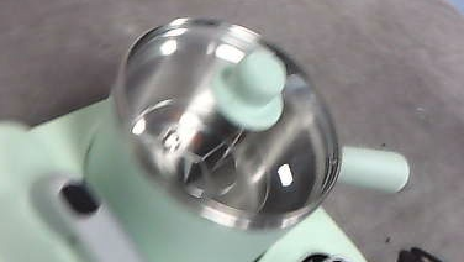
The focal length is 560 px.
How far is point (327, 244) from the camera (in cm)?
44.4
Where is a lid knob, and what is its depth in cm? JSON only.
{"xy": [246, 87], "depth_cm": 33.2}
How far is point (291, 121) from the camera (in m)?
0.392
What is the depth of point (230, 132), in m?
0.361
